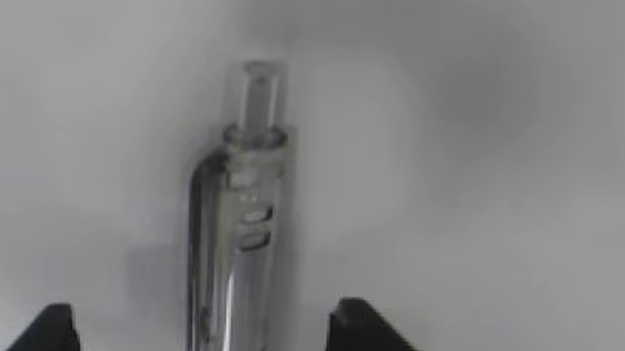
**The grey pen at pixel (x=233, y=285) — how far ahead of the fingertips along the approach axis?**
14 mm

